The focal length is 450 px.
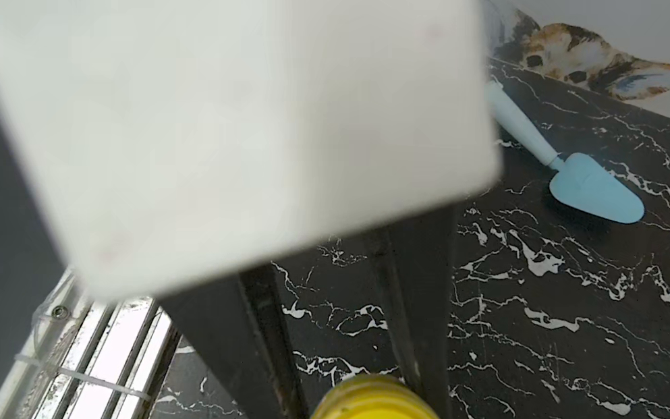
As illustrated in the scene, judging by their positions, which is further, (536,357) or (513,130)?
(513,130)

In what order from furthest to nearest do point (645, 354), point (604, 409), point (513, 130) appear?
1. point (513, 130)
2. point (645, 354)
3. point (604, 409)

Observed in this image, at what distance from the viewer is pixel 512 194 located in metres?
0.44

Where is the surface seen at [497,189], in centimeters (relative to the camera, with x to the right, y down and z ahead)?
(16.3, -1.7, 44.0)

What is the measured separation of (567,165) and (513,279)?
14.0 cm

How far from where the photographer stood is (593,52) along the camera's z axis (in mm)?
538

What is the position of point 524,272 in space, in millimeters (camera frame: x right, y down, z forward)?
(176, 55, 402)

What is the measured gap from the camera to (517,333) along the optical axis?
37.6 cm

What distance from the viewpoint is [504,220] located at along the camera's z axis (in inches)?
16.70

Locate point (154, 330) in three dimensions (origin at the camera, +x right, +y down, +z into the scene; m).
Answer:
(-0.133, 0.085, 0.347)

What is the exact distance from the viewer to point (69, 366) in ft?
1.08

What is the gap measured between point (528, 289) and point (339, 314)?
0.573 ft

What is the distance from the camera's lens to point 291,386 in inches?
4.26

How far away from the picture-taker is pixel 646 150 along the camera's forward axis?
48.5 centimetres

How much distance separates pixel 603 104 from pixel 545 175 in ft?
0.45

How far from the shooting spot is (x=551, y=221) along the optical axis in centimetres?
43.0

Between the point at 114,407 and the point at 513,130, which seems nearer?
the point at 114,407

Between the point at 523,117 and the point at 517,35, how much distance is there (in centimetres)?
15.3

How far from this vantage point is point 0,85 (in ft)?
0.13

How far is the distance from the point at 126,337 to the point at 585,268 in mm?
398

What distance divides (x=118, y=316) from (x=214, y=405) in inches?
3.72

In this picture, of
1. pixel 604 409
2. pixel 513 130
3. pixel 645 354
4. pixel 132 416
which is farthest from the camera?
pixel 513 130

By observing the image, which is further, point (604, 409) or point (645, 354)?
point (645, 354)
